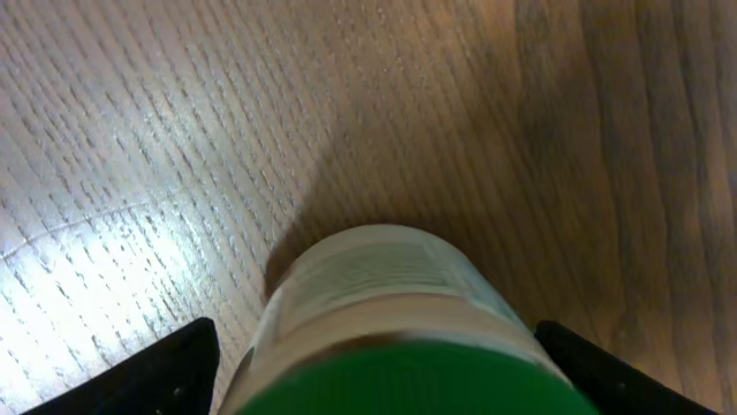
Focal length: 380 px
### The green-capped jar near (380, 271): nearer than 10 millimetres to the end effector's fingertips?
Nope.

